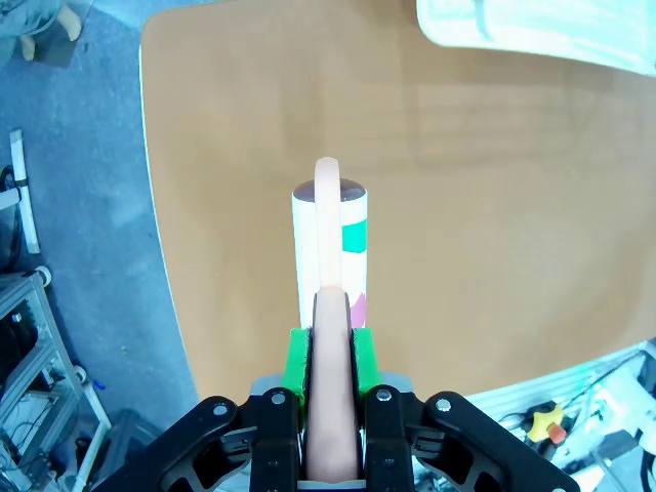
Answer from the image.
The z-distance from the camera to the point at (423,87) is 40.6 centimeters.
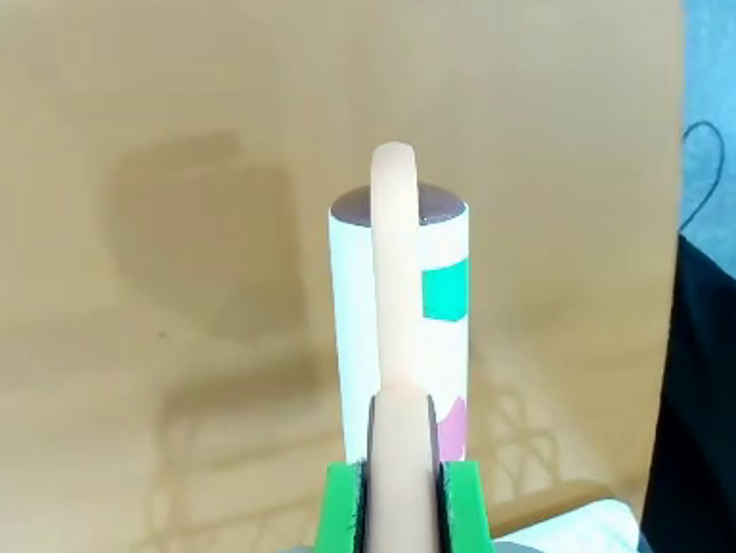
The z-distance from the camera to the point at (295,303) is 28.0 centimeters.
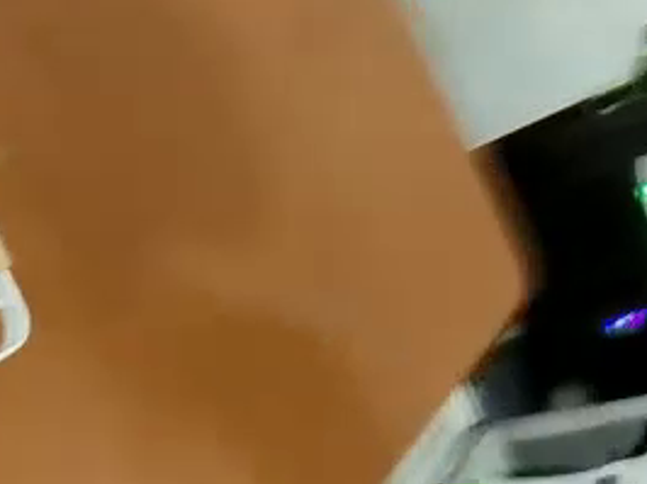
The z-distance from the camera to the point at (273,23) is 76.3 centimeters.
